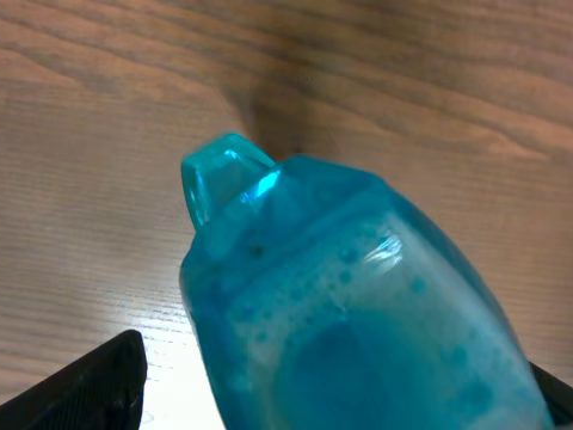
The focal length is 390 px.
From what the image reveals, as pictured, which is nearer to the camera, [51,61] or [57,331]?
[51,61]

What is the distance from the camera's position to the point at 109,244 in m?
0.233

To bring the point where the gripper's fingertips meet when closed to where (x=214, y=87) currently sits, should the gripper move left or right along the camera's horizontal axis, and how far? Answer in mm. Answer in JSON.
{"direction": "left", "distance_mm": 42}

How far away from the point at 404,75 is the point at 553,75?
0.096 m

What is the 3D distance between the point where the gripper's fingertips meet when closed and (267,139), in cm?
15.7

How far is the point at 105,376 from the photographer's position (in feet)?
0.251

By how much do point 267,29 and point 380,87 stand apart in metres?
0.074

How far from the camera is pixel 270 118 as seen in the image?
0.229 m

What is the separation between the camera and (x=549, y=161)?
0.804 feet

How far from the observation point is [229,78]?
8.80 inches

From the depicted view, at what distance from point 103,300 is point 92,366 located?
182 millimetres

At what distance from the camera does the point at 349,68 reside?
22.8 cm

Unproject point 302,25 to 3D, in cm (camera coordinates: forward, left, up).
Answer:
(22.2, -0.9, 10.9)

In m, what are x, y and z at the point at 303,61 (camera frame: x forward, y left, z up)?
(0.225, -0.010, 0.089)

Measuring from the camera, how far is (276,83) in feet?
0.741

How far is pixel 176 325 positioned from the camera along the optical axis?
243 mm

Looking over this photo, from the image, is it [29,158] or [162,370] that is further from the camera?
[162,370]

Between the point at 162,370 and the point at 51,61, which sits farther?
the point at 162,370

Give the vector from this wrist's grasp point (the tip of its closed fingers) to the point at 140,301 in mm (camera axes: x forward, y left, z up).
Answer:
(144, 90, -19)

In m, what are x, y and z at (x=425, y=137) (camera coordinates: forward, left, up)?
(0.237, -0.086, 0.047)

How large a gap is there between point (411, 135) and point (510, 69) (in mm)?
73

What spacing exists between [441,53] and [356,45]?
5.2cm

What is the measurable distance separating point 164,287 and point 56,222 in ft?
0.240

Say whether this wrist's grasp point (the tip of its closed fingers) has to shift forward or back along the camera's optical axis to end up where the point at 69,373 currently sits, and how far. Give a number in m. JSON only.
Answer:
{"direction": "back", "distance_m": 0.025}

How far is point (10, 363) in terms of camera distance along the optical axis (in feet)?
0.785
